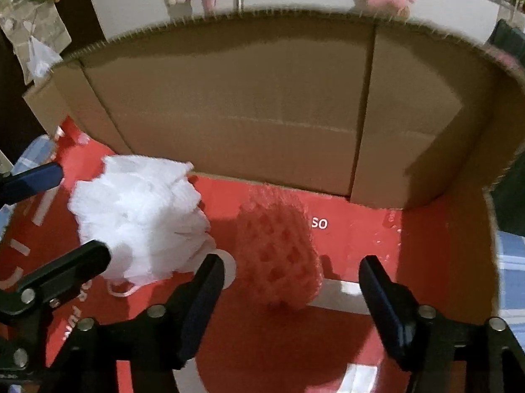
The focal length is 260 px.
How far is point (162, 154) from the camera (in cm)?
21.5
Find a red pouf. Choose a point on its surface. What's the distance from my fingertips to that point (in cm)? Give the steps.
Where the fingertips would meet: at (291, 264), depth ≈ 12.9 cm
Red pouf: at (276, 255), depth ≈ 11.9 cm
Ahead = object depth - fingertip depth = 11.9 - 12.9 = -1.0 cm
Right of the fingertips ≈ -0.7 cm
Down from the fingertips ≈ -0.7 cm
Total distance = √(ahead² + right² + down²) = √((-1.0)² + (-0.7)² + (-0.7)²) = 1.4 cm
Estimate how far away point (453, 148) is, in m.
0.13
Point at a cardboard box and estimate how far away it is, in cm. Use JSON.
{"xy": [374, 112], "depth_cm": 12.6}
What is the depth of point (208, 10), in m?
0.81
